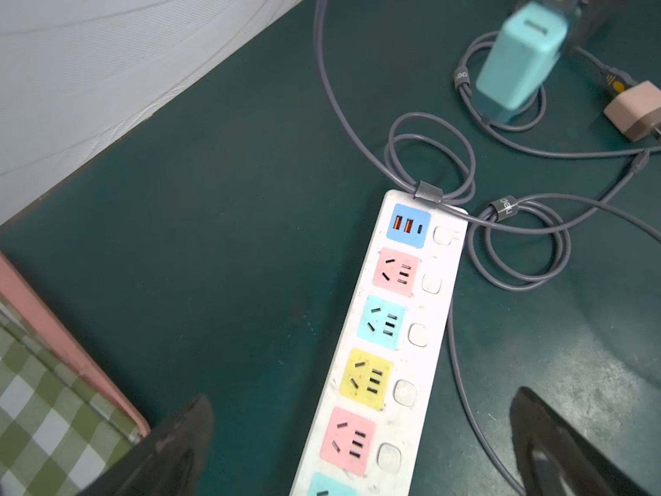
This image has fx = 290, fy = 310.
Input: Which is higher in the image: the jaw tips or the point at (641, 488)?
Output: The jaw tips.
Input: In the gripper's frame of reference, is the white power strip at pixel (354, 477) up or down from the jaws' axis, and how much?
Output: Down: 14 cm.
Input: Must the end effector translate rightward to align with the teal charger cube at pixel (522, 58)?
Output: Yes.
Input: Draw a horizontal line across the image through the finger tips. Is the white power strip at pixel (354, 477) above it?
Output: No.
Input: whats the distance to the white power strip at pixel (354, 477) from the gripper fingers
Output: About 15 cm.
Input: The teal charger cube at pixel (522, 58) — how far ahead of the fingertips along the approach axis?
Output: About 11 cm.
